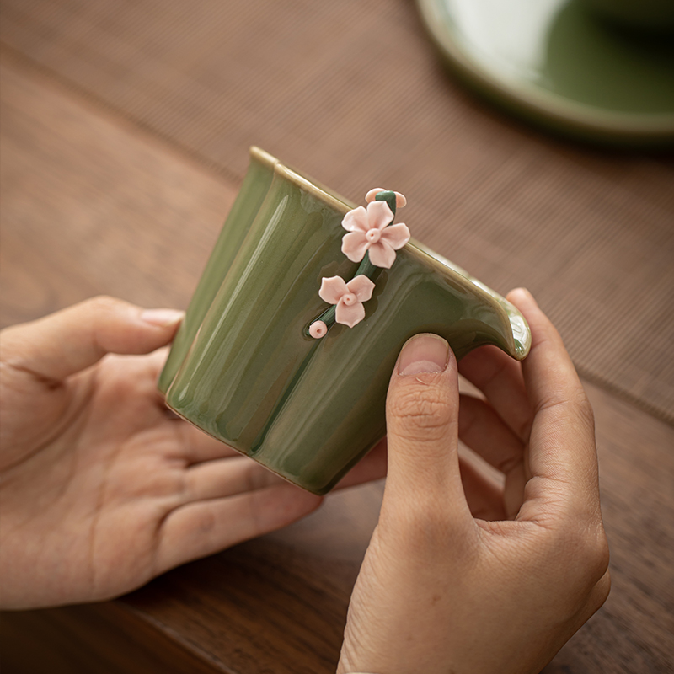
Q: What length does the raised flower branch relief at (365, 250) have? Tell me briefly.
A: I'd say 4.2 centimeters.
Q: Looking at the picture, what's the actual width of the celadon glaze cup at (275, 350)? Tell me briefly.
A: Approximately 9.5 centimeters.
